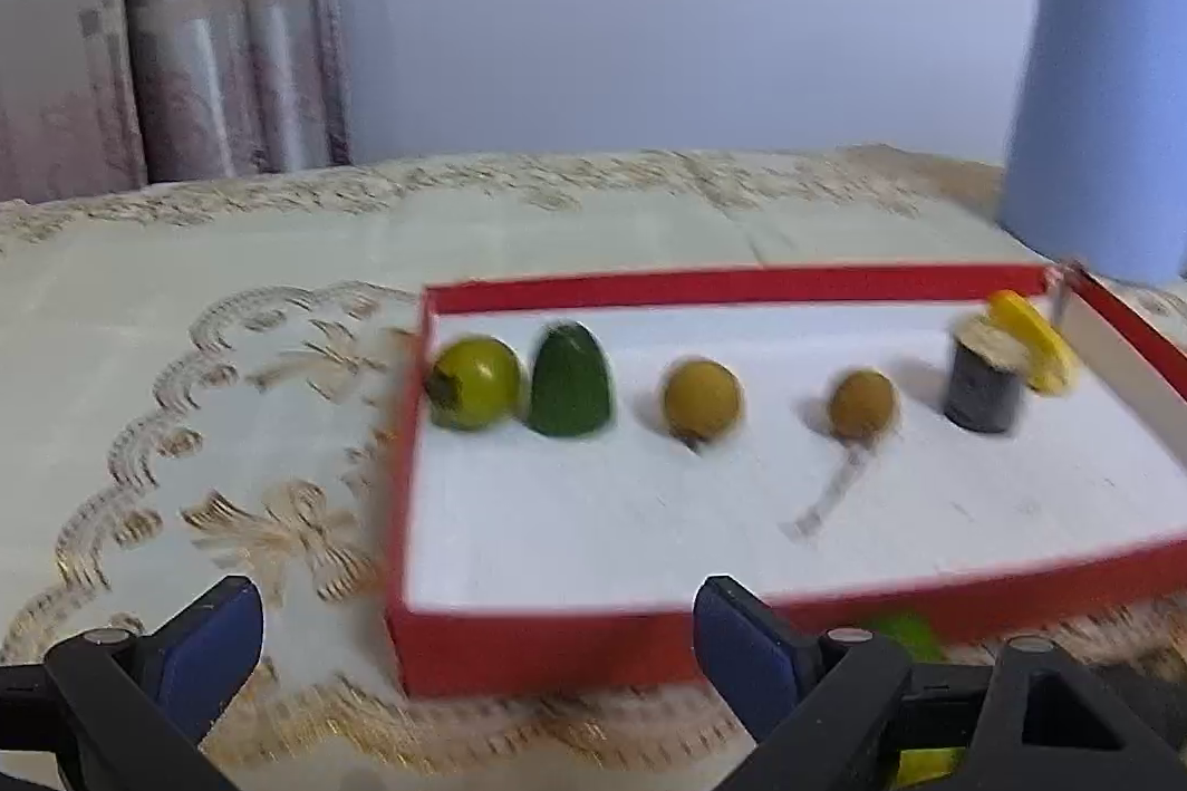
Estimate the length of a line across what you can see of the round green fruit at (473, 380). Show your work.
Real size: about 3.4 cm
Edges: (473, 336), (473, 431)
Apparent size = 431 - 336 = 95 px
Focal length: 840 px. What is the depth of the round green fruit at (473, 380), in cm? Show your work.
Depth = focal length * real size / apparent size = 840 * 3.4 / 95 = 30.1 cm
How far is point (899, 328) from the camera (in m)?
0.353
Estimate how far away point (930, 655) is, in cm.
17.2
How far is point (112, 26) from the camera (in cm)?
79.7
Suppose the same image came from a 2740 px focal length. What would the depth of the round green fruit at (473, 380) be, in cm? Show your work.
Depth = focal length * real size / apparent size = 2740 * 3.4 / 95 = 98.1 cm
